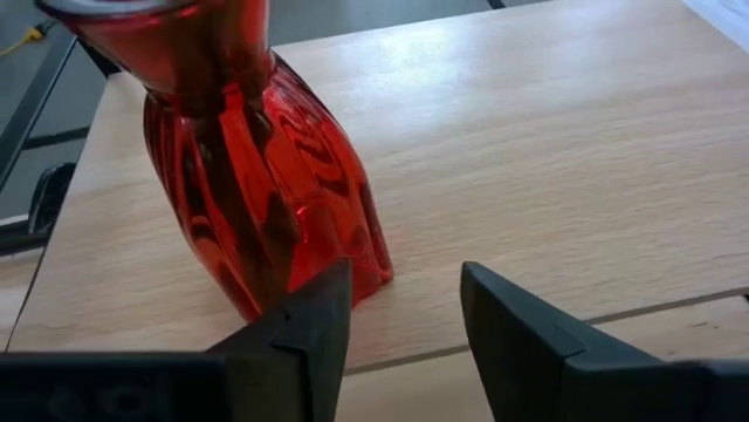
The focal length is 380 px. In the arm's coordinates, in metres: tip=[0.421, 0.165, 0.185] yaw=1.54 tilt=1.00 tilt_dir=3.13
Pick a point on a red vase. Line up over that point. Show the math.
Red vase: pixel (259, 164)
Going straight down, the gripper lands at: (408, 318)
Offset right in the image ≈ -0.040 m
Offset up in the image ≈ 0.018 m
Image right, in the arm's axes = (cos(yaw), sin(yaw)) = (cos(1.54), sin(1.54)) = (0.031, 1.000)
Image up, in the arm's axes = (-sin(yaw), cos(yaw)) = (-1.000, 0.031)
Move = offset right · image right + offset up · image up = -0.040 · (0.031, 1.000) + 0.018 · (-1.000, 0.031) = (-0.019, -0.039) m
Goal = tip + move = (0.421, 0.165) + (-0.019, -0.039) = (0.402, 0.126) m
Distance to move = √((-0.019)² + (-0.039)²) = 0.043 m
Lined up before moving (within 0.02 m)? 0.043 ≥ 0.02, so no
